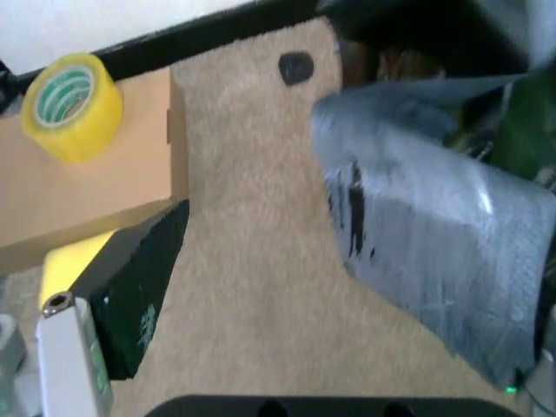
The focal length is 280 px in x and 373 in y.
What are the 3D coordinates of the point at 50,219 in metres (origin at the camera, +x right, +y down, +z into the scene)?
(-0.308, 0.010, 0.382)

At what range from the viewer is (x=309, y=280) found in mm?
351

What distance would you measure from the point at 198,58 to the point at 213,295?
37.0 centimetres

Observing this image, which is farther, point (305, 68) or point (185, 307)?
point (305, 68)

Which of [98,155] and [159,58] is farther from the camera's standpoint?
[159,58]

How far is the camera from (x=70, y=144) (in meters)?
0.389

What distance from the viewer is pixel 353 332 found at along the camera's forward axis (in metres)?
0.325

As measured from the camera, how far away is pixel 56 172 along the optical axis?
40.8cm

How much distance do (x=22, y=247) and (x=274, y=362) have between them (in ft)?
1.188

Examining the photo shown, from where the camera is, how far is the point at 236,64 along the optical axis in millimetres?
535

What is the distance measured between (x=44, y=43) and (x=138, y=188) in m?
0.303

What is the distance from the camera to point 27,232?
1.243ft

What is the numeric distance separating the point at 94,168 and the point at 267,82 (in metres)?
0.295

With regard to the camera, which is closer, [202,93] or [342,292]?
[342,292]

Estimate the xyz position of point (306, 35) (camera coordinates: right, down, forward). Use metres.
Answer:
(0.056, -0.249, 0.539)

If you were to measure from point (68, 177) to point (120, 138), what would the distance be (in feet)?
0.268

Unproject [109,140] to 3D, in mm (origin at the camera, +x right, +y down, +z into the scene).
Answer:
(-250, -77, 419)

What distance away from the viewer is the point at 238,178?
433 millimetres

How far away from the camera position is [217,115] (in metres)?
0.497

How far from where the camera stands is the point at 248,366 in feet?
1.063

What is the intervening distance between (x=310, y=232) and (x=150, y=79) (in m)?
0.323
